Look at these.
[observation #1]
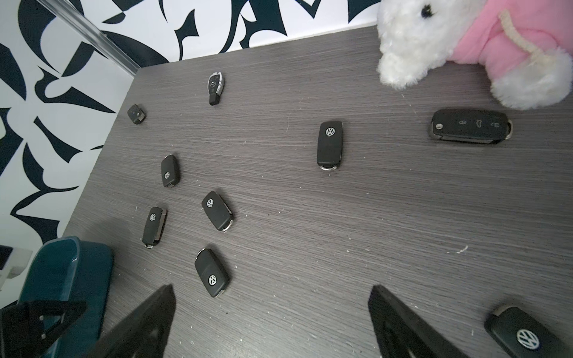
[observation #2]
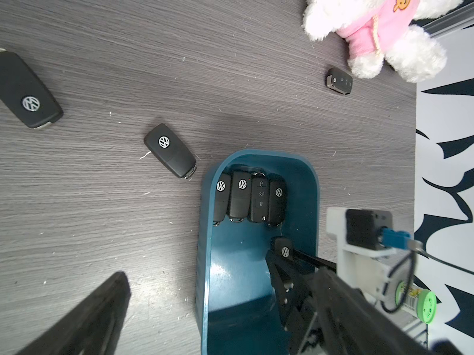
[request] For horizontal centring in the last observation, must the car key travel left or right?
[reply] Right
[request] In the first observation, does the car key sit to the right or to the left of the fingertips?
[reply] Right
